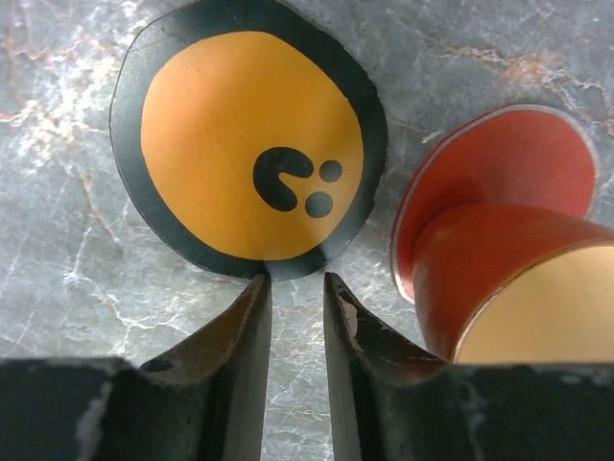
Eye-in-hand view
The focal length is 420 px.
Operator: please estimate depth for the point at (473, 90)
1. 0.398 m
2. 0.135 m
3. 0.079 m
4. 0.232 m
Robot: 2
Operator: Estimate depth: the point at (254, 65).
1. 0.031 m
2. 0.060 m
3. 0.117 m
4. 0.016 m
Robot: 3
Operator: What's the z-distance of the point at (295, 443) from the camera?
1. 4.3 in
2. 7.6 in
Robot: 2
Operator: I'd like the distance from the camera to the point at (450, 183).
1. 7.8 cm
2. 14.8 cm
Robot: 2
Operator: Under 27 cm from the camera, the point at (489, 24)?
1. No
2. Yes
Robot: 2
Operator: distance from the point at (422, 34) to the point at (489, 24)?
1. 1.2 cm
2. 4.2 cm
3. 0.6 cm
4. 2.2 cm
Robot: 4
